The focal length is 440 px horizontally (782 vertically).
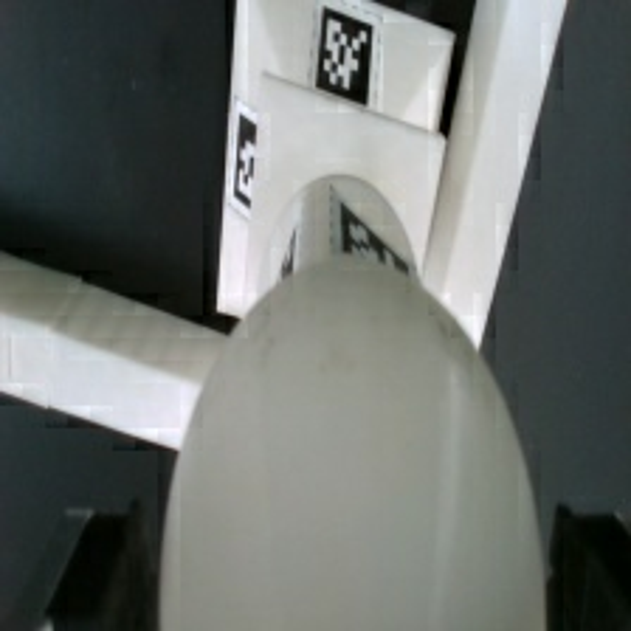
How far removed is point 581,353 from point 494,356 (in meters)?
0.045

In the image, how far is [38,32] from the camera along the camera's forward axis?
0.587ft

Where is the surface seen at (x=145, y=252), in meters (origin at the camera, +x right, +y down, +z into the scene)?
(-0.079, -0.015, 0.202)

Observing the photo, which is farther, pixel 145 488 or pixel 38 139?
pixel 145 488

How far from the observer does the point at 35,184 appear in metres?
0.192

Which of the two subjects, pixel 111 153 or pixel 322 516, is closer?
pixel 322 516

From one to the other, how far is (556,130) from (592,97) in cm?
1.7

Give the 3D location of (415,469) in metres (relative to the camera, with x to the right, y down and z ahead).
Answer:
(0.014, 0.013, 0.064)

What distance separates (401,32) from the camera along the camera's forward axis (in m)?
0.162

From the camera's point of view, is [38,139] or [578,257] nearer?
[38,139]

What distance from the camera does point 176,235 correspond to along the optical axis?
0.200 metres

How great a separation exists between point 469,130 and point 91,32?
15.2 centimetres

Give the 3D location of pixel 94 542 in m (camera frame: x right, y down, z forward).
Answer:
(-0.038, 0.022, 0.074)

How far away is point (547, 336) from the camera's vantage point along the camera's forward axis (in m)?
0.222

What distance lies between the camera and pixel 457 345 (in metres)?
0.071

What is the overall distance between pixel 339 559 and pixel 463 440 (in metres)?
0.021

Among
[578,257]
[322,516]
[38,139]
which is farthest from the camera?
[578,257]

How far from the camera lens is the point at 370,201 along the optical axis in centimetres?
10.9

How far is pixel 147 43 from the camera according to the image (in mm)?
182

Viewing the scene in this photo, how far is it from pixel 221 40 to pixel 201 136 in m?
0.024

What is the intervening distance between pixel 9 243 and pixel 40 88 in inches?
1.72

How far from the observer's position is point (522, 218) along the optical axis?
207mm

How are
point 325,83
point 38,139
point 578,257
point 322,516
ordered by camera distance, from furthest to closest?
point 578,257 > point 38,139 > point 325,83 > point 322,516
